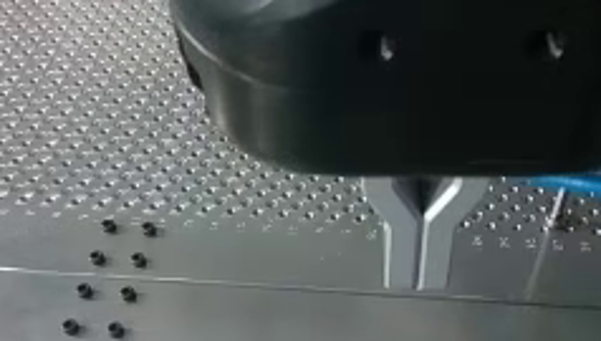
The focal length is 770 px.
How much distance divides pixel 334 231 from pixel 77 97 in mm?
275

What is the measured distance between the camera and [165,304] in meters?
0.54

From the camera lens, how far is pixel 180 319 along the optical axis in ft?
1.73

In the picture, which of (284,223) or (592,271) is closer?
(592,271)

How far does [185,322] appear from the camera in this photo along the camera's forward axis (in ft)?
1.72

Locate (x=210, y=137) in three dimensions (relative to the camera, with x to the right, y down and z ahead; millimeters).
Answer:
(-75, -27, 658)

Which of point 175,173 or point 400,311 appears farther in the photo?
point 175,173

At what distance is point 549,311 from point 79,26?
1.701 feet

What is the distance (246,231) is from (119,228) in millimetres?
94

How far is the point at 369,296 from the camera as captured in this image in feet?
1.75

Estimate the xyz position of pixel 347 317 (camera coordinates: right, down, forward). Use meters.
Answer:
(0.032, 0.101, 0.523)

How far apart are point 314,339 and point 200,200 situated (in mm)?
158

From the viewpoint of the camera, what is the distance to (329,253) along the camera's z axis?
1.846 ft

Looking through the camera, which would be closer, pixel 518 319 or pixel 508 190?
pixel 518 319

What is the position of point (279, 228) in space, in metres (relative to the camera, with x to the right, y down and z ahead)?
(-0.016, 0.044, 0.582)

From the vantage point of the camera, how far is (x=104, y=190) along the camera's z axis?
618 millimetres

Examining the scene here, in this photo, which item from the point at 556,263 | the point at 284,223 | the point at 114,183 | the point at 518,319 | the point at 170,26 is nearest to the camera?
the point at 518,319

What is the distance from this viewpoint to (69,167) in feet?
2.09

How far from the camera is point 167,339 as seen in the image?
516 mm

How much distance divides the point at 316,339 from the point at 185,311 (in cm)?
9.4

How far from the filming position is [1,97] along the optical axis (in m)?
0.70

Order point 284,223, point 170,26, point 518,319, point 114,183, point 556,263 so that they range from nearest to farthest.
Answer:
point 518,319, point 556,263, point 284,223, point 114,183, point 170,26

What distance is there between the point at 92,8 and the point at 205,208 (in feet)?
0.98
